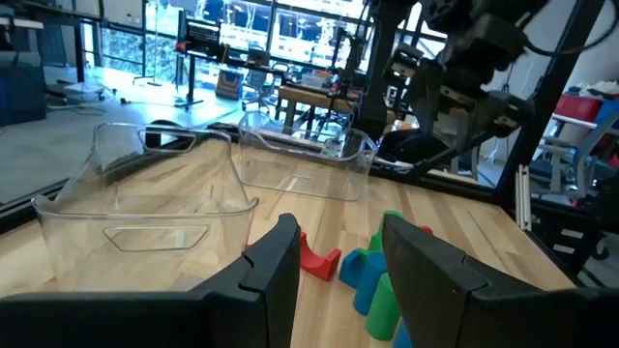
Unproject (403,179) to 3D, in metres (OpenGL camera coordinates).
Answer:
(0.219, -0.005, -0.752)

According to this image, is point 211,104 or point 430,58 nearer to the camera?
point 430,58

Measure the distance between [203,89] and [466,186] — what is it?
3.786 meters

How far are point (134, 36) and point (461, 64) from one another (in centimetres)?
455.6

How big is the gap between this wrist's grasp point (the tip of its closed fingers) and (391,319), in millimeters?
222

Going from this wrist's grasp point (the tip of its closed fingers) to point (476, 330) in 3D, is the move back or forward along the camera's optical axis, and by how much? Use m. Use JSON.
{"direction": "back", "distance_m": 0.053}

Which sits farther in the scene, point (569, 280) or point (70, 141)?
point (70, 141)

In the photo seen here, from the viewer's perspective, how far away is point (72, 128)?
3.041 metres

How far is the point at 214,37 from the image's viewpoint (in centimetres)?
332.3

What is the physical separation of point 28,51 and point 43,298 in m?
4.170

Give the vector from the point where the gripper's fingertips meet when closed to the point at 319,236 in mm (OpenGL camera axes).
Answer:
(0, -66, -341)

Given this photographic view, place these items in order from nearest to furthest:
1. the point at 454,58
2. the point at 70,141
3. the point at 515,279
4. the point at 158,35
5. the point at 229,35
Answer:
1. the point at 515,279
2. the point at 454,58
3. the point at 70,141
4. the point at 229,35
5. the point at 158,35

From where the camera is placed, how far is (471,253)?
1.574 feet

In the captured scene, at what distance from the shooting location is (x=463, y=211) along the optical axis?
648mm

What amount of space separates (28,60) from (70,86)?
2.212 feet

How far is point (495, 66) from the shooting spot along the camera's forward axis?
0.366 meters

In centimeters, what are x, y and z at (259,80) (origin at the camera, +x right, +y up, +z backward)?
(-62.7, 114.6, -371.1)

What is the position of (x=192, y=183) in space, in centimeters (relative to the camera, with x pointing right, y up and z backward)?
(-19.9, -1.0, -52.0)

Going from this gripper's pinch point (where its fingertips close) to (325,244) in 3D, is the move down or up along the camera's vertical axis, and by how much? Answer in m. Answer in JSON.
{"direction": "down", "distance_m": 0.073}

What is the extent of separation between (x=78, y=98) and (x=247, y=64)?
1.999m

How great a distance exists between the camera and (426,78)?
1.194ft

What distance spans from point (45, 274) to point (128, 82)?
15.018 feet

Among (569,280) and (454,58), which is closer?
(454,58)

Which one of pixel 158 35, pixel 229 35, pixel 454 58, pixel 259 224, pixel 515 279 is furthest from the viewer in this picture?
pixel 158 35

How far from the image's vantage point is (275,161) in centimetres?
65.9

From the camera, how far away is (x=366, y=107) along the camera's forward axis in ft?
2.279

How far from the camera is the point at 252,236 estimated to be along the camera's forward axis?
0.421 metres
